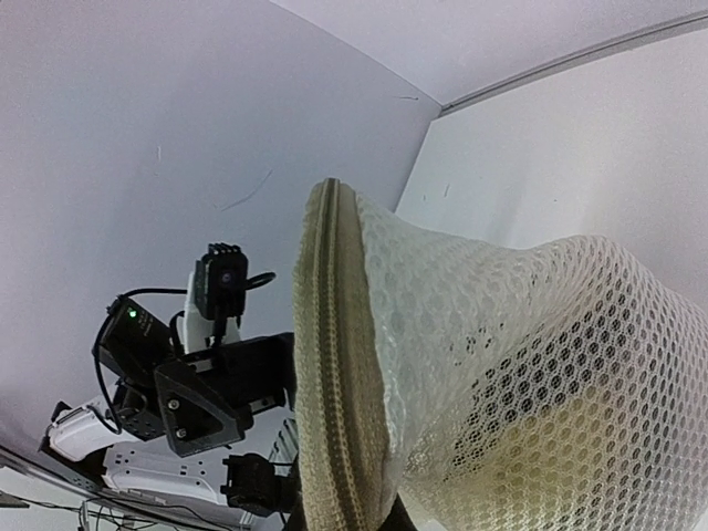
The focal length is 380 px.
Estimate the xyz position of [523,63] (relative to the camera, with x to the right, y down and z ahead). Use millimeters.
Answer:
(298, -341, 531)

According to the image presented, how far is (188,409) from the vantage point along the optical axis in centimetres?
22.5

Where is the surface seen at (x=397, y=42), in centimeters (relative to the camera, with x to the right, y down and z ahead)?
(9.9, -43.4, 64.7)

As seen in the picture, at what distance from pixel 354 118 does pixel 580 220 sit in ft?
1.70

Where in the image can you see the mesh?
[575, 465]

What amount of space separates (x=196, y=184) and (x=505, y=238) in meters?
0.52

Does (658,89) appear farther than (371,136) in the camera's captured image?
No

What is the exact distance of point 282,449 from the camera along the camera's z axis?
70.6cm

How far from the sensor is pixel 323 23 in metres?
0.69

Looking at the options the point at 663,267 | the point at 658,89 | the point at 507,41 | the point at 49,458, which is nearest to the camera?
the point at 663,267

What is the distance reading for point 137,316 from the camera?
302mm

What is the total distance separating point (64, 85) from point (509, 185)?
77.8 cm

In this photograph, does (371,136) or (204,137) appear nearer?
(204,137)

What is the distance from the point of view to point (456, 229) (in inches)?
21.23

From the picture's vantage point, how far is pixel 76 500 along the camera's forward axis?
21.08 inches

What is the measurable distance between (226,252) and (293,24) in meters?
0.63

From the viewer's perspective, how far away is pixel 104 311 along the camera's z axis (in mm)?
587

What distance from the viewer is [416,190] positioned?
2.298 ft
